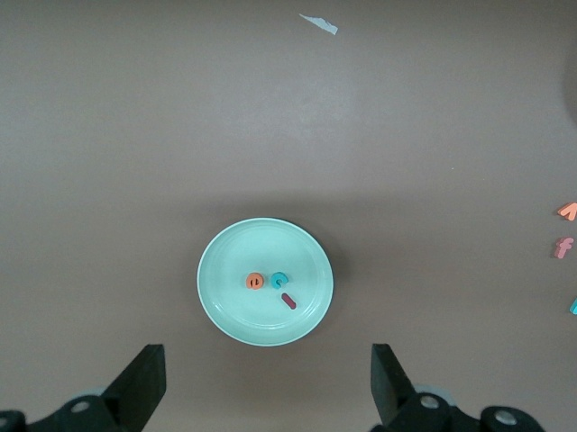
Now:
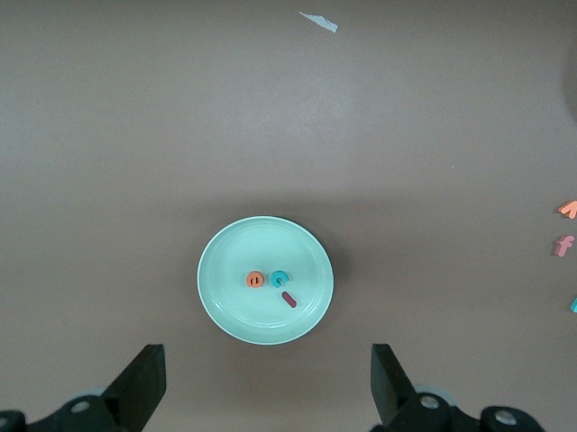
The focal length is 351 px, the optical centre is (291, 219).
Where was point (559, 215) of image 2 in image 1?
[558, 217]
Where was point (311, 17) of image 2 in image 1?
[311, 19]
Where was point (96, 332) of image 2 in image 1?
[96, 333]
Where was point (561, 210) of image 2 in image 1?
[560, 212]
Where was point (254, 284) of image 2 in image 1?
[254, 286]
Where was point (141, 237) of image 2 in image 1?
[140, 238]
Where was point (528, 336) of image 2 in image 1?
[528, 337]
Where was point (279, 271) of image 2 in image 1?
[279, 272]
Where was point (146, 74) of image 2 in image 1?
[146, 75]
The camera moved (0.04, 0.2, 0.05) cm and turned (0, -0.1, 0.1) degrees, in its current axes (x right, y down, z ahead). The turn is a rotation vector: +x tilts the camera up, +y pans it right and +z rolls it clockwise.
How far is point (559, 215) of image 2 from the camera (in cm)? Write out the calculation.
In image 1: (558, 217)
Lens distortion: small
With the camera's turn undone = (558, 217) rotated by (0, 0.1, -0.1) degrees = (559, 217)
Parallax in y = 217 - 215 = 2 px, too small to triangulate
Estimated depth ≈ 50.0 cm
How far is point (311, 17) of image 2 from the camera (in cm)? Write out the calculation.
In image 1: (311, 19)
Lens distortion: small
With the camera's turn undone = (311, 19) rotated by (0, 0.1, -0.1) degrees = (311, 19)
Parallax in y = 19 - 17 = 2 px, too small to triangulate
Estimated depth ≈ 45.8 cm
